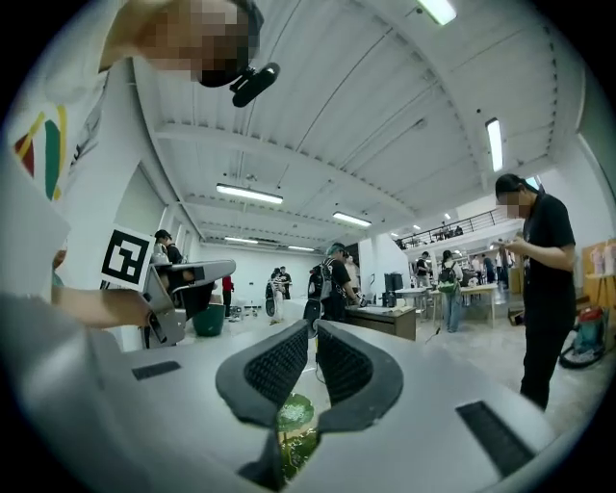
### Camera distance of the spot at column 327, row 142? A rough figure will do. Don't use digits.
six feet

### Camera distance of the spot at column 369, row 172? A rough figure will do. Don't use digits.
seven feet

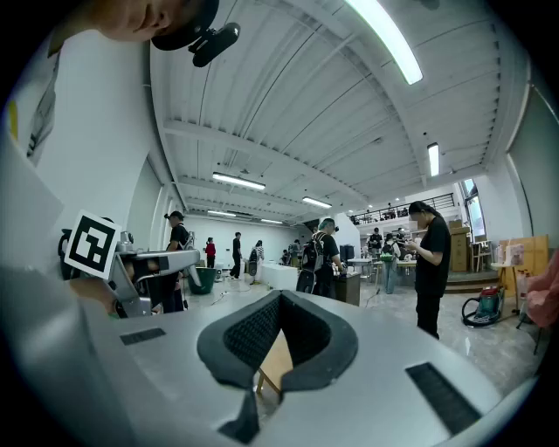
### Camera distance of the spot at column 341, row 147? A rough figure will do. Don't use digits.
seven feet

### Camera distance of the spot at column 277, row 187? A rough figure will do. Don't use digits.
twelve feet

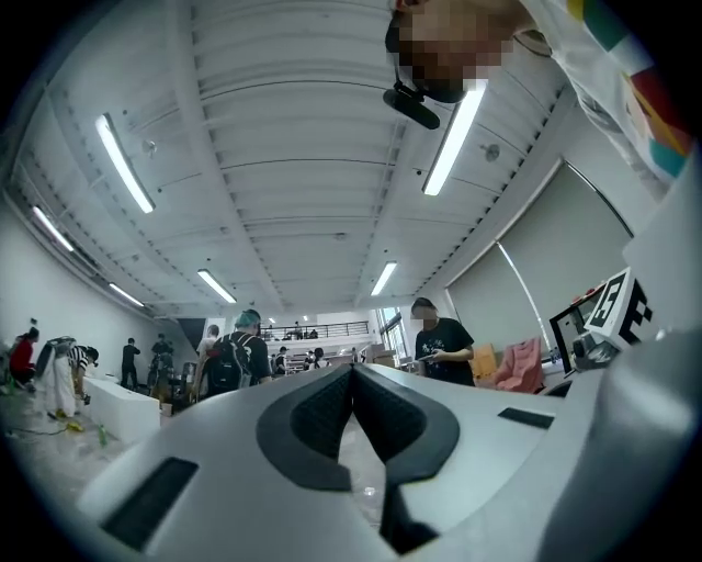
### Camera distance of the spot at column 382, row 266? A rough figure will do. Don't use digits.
eleven feet

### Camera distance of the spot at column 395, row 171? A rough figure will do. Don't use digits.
five feet

